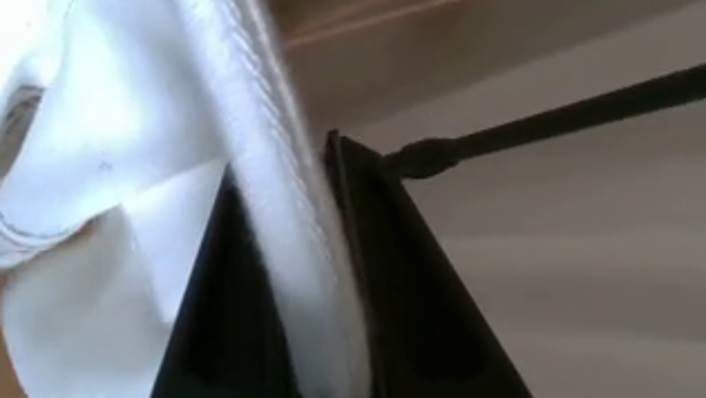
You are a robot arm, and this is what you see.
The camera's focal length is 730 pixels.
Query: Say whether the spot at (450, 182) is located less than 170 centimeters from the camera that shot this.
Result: Yes
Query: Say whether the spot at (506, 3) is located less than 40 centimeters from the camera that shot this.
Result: No
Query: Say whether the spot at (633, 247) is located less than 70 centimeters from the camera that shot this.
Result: No
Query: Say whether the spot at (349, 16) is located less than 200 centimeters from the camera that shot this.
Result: Yes
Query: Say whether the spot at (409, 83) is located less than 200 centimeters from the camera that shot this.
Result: Yes
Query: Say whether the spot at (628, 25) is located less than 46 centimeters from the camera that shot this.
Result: No
